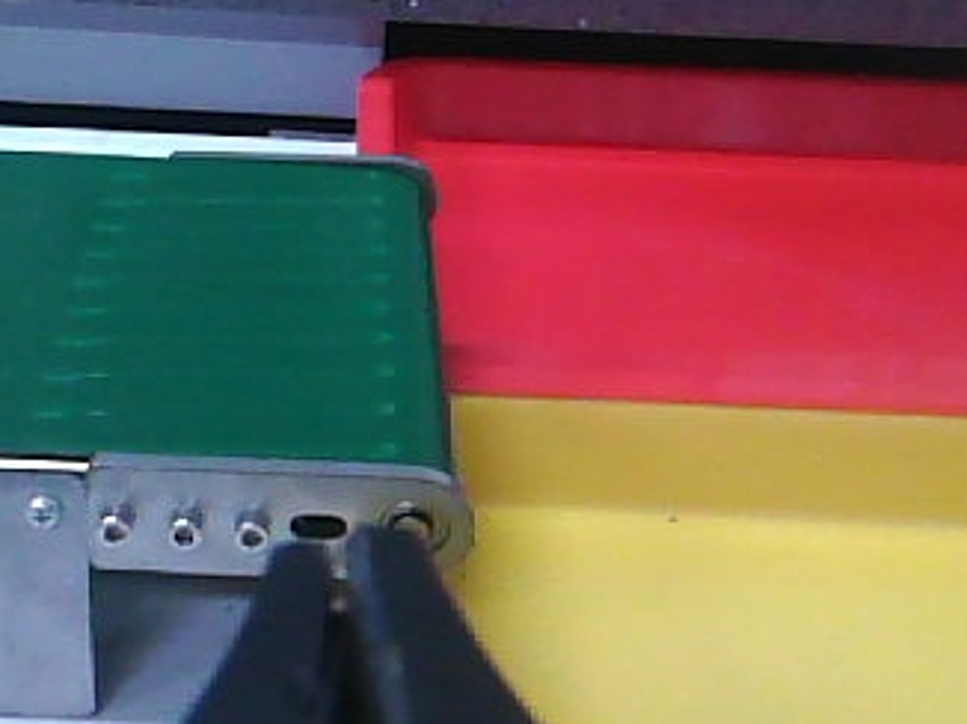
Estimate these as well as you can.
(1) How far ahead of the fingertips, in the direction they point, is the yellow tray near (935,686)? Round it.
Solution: 8 inches
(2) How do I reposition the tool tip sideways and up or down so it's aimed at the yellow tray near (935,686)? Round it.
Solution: right 5 inches, down 6 inches
